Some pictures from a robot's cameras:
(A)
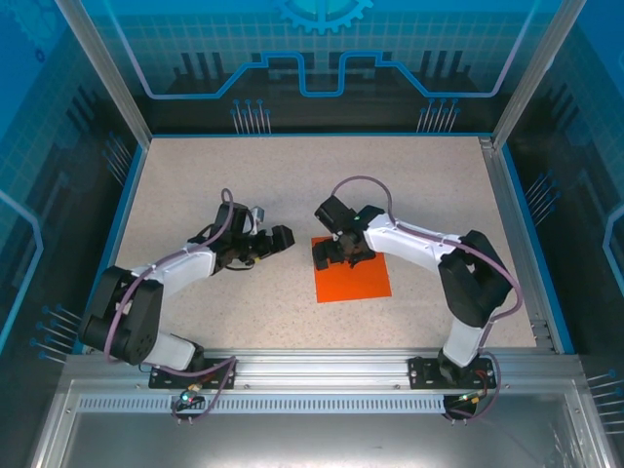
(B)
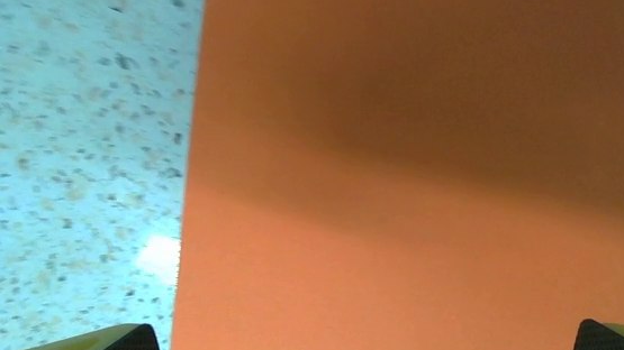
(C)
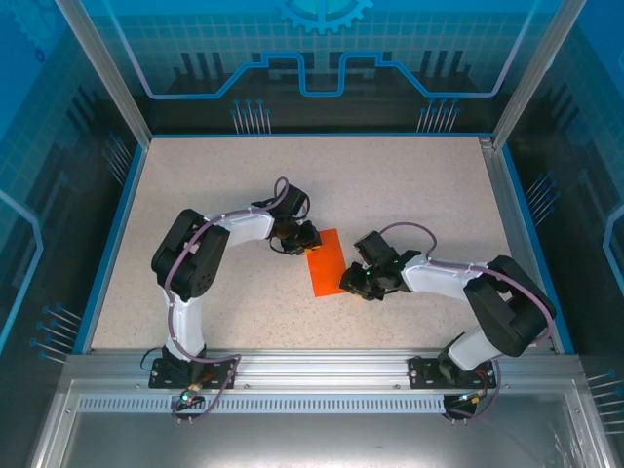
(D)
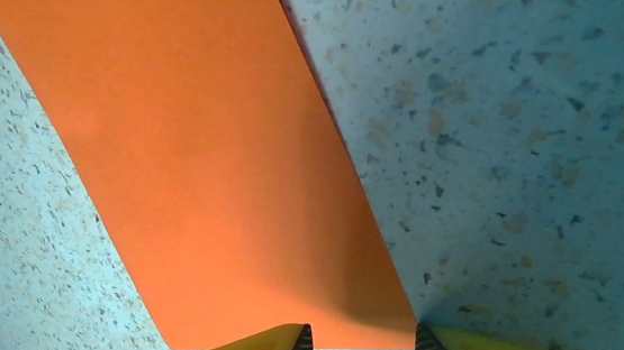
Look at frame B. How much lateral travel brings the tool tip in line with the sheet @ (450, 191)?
0.026 metres to the right.

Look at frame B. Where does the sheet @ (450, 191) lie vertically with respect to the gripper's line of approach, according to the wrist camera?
0.008 metres up.

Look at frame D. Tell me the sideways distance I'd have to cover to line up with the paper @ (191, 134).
0.042 metres to the left.

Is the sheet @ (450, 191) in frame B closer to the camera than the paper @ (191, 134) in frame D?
Nope.

